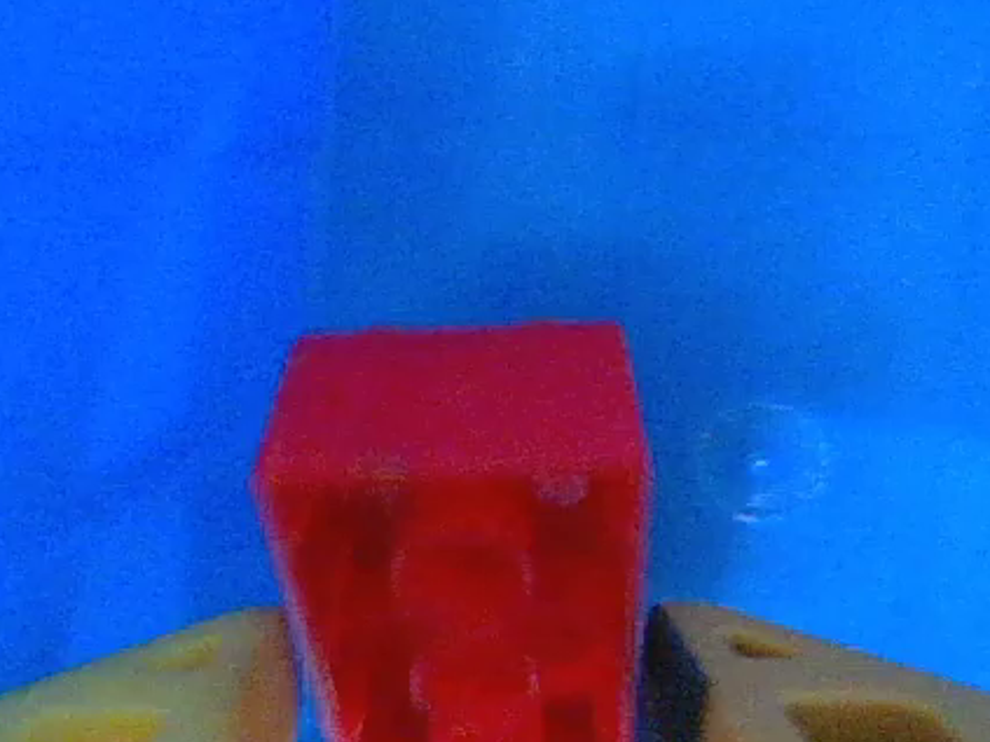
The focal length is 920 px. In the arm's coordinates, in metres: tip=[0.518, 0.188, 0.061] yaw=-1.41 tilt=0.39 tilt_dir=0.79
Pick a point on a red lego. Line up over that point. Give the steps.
Red lego: at (462, 565)
Where the gripper would land: (469, 656)
Error right in the image ≈ 0.004 m
Error up in the image ≈ 0.017 m
Image right, in the arm's axes = (cos(yaw), sin(yaw)) = (cos(-1.41), sin(-1.41)) = (0.160, -0.987)
Image up, in the arm's axes = (-sin(yaw), cos(yaw)) = (0.987, 0.160)
Move = error right × image right + error up × image up = 0.004 × (0.160, -0.987) + 0.017 × (0.987, 0.160) = (0.017, -0.001) m
Target = tip + move = (0.518, 0.188) + (0.017, -0.001) = (0.535, 0.187) m
Distance to move = √(0.017² + (-0.001)²) = 0.017 m
Lined up before the move (within 0.02 m)? 0.017 < 0.02, so yes
